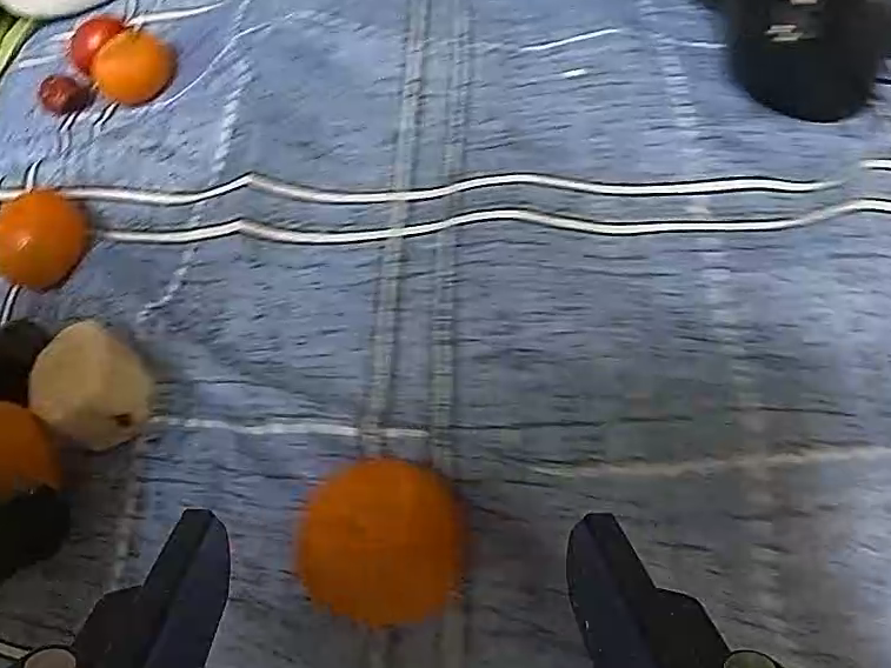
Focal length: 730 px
### The orange near (381, 530): how wide?
Roughly 3.2 centimeters.

### Check which of the red tomato near (100, 26) and the orange near (381, 530) is farther from the camera.
It would be the red tomato.

